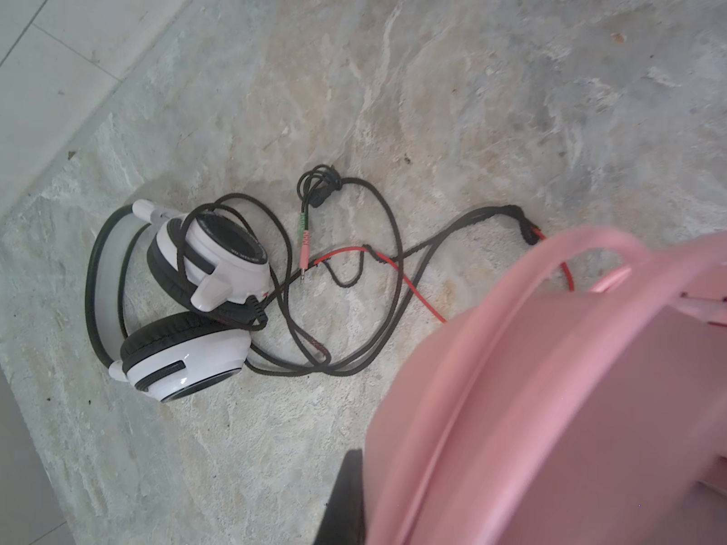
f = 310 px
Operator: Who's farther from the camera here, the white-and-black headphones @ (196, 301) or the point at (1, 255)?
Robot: The point at (1, 255) is farther.
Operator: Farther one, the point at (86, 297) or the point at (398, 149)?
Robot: The point at (86, 297), by depth.
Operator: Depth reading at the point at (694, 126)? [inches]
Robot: Approximately 9.1 inches.
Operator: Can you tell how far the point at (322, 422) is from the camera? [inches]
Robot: It's roughly 11.7 inches from the lens.
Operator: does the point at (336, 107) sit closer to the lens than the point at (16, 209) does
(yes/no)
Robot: yes
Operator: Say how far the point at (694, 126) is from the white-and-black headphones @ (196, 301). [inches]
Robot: ~14.9 inches
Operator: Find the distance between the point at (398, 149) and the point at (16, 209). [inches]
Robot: Straight line: 21.0 inches.
